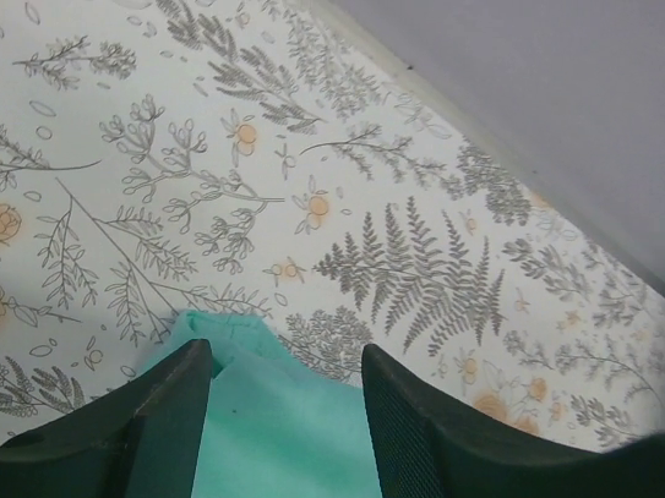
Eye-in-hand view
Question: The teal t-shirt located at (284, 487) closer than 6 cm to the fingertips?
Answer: No.

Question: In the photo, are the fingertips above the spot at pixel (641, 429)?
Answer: Yes.

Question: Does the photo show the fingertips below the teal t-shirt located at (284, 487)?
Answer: No.

